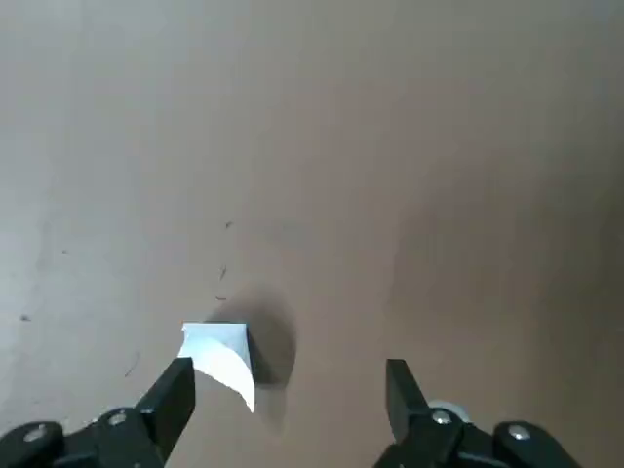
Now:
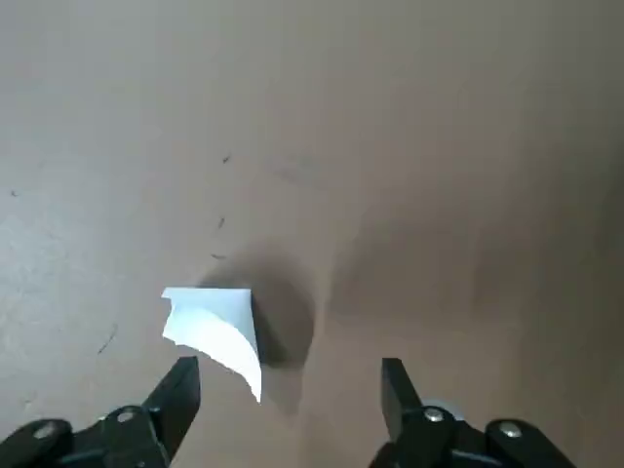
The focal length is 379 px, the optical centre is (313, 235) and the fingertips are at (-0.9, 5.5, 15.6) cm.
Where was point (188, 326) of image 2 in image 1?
[199, 351]
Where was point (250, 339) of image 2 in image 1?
[246, 363]
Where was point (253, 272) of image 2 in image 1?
[248, 311]
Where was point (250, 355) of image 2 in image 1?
[246, 375]
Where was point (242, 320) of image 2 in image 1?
[240, 347]
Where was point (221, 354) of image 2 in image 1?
[223, 376]
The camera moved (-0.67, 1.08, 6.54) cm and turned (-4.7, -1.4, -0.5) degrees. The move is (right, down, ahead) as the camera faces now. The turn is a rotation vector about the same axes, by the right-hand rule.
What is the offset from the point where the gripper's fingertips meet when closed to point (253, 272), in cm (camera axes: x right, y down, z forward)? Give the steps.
In image 1: (248, 311)
Lens distortion: small
Without the rotation = (248, 311) rotated by (4.7, 1.4, 0.5) degrees = (258, 278)
Parallax in y = 278 - 272 = 6 px, too small to triangulate
Depth ≈ 21.8 cm
Right of the camera = (x - centre x) · depth / focal length = (253 - 313) · 21.8 / 379 = -3.5 cm
Down from the camera = (y - centre y) · depth / focal length = (272 - 235) · 21.8 / 379 = 2.1 cm
Offset = (right, down, depth) - fingertips = (-3.5, 2.1, 21.8) - (-0.9, 5.5, 15.6) = (-2.6, -3.4, 6.2) cm
Between the fingers? no
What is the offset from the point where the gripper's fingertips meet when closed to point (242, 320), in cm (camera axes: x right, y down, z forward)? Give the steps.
In image 1: (240, 347)
Lens distortion: small
Without the rotation = (240, 347) rotated by (4.7, 1.4, 0.5) degrees = (250, 313)
Parallax in x = 250 - 242 = 8 px, too small to triangulate
Depth ≈ 19.7 cm
Right of the camera = (x - centre x) · depth / focal length = (242 - 313) · 19.7 / 379 = -3.7 cm
Down from the camera = (y - centre y) · depth / focal length = (320 - 235) · 19.7 / 379 = 4.4 cm
Offset = (right, down, depth) - fingertips = (-3.7, 4.4, 19.7) - (-0.9, 5.5, 15.6) = (-2.8, -1.1, 4.1) cm
Between the fingers? no
